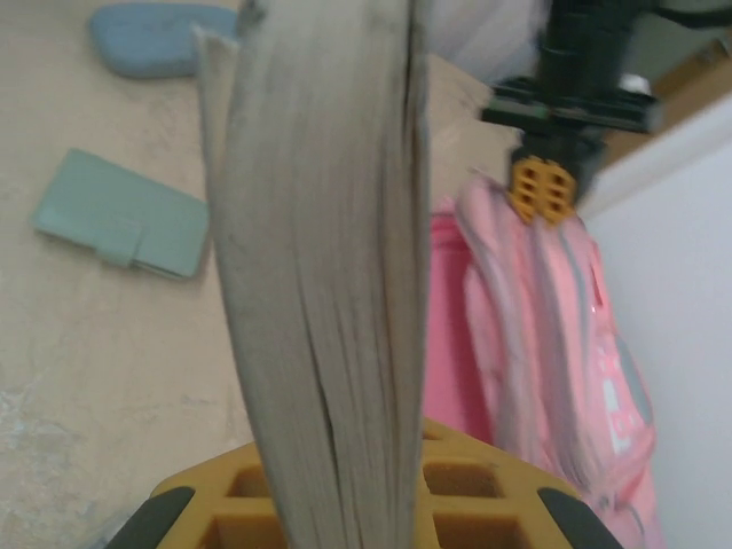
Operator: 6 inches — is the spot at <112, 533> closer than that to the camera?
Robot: no
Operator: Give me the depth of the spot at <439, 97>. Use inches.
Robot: around 27.3 inches
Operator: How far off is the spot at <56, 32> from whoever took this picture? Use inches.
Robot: around 14.5 inches
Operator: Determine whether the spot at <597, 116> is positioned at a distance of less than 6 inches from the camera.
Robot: no
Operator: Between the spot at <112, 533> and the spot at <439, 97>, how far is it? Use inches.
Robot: around 26.0 inches
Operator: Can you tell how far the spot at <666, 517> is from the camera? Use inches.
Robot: around 22.9 inches
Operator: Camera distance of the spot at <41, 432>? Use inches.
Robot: around 10.2 inches
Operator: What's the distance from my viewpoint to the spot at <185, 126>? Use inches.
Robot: around 15.9 inches
